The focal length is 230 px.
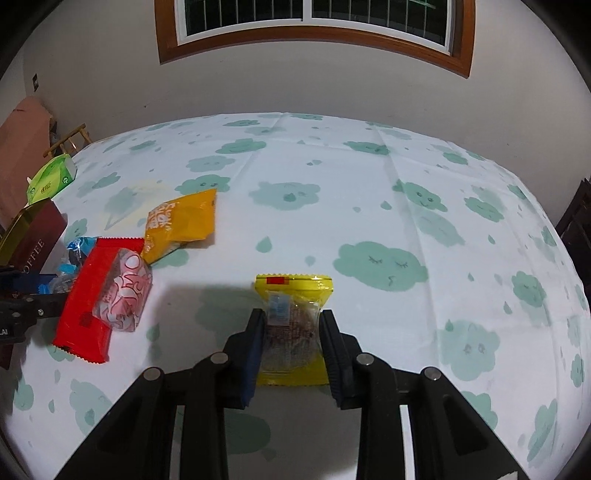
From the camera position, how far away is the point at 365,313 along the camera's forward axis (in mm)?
134

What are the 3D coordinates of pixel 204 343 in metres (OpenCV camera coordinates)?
(-0.052, 0.052, 0.121)

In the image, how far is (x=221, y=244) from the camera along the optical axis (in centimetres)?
17.1

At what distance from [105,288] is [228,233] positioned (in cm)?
10.5

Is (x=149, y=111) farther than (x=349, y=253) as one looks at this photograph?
Yes

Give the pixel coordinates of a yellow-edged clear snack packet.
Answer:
(291, 295)

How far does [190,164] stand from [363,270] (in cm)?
24.8

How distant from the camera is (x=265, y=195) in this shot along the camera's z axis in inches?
8.25

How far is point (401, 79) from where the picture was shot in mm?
697

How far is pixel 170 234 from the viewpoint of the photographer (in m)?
0.150

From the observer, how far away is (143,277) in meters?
0.128

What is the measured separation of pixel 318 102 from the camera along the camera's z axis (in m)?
0.872

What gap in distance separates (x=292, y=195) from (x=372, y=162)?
12.8cm

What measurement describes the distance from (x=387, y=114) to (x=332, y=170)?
0.919 meters

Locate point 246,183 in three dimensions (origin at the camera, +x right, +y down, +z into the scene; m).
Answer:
(-0.046, -0.075, 0.223)

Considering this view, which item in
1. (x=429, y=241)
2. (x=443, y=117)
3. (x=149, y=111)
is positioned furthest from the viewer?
(x=149, y=111)

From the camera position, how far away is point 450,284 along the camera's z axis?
0.145 meters

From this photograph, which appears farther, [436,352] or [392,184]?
[392,184]
